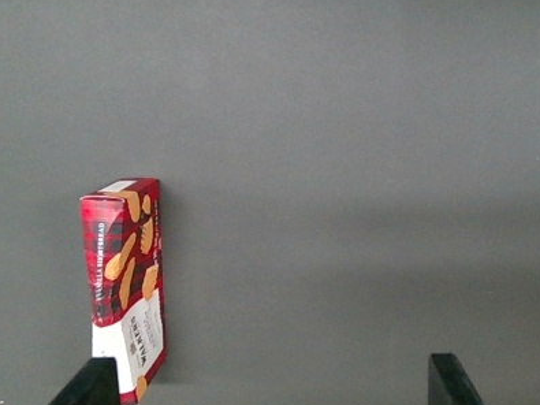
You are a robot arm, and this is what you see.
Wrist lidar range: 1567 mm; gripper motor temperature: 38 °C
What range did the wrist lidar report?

1567 mm

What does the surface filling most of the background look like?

It is a plain, smooth grey surface.

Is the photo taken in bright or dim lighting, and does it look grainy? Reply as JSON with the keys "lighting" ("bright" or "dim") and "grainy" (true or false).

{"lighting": "dim", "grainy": true}

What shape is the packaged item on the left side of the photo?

It is a long, narrow rectangular box.

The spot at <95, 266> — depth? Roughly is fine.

Roughly 0.47 meters.

